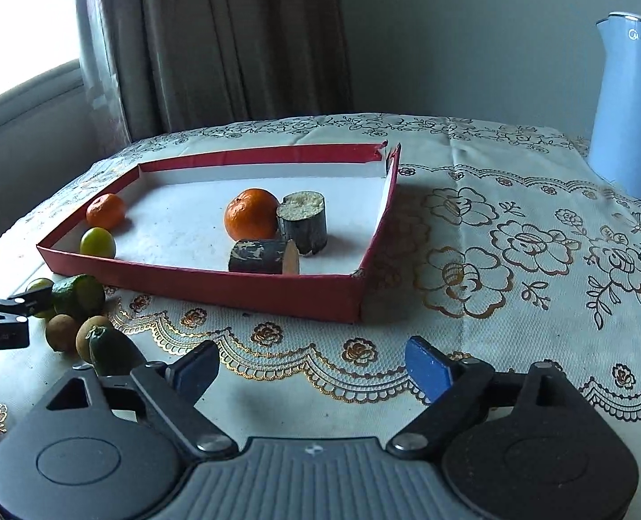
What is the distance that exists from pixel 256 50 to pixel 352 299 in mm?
950

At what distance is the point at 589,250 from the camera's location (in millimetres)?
200

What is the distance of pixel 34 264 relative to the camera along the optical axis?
284 mm

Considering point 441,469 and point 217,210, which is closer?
point 441,469

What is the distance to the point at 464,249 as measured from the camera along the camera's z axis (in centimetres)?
21.9

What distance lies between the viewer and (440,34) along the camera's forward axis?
850 mm

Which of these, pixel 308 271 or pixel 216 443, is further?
pixel 308 271

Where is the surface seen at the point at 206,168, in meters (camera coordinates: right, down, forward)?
(-0.130, -0.105, 0.358)

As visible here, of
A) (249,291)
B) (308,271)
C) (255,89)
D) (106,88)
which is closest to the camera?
(249,291)

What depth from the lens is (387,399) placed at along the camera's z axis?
0.141m

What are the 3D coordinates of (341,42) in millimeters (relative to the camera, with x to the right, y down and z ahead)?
(82, -821, 1064)

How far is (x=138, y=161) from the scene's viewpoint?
1.674ft

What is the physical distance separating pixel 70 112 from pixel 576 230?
1107mm

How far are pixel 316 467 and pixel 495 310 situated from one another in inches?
6.24

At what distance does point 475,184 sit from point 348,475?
0.308 metres

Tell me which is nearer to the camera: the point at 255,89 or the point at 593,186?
the point at 593,186

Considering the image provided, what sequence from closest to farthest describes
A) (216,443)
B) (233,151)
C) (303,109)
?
(216,443)
(233,151)
(303,109)

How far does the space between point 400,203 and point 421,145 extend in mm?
164

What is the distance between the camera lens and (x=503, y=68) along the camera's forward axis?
793mm

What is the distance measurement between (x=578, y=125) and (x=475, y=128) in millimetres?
644

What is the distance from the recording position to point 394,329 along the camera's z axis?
0.174 m

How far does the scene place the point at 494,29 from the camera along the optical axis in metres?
0.733

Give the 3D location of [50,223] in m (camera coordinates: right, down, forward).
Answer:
(-0.400, -0.057, 0.374)
